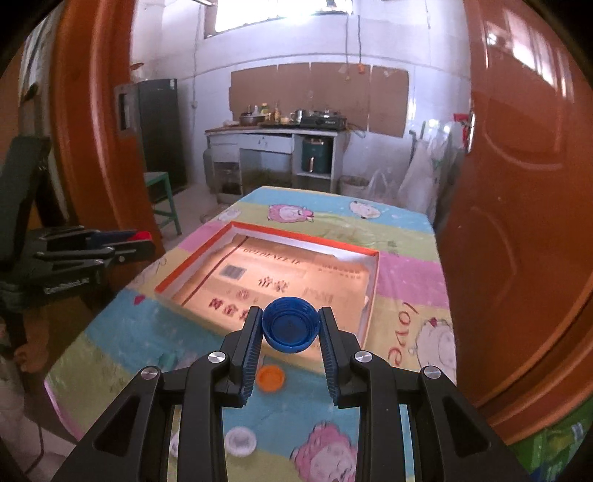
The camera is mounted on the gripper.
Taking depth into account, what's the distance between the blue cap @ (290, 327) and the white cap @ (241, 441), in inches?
6.3 in
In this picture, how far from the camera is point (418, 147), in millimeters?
1303 mm
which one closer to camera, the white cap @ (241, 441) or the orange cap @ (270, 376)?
the white cap
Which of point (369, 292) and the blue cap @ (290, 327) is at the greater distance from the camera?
point (369, 292)
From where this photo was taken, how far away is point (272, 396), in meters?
0.213 m
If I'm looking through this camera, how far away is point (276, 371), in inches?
9.0 in
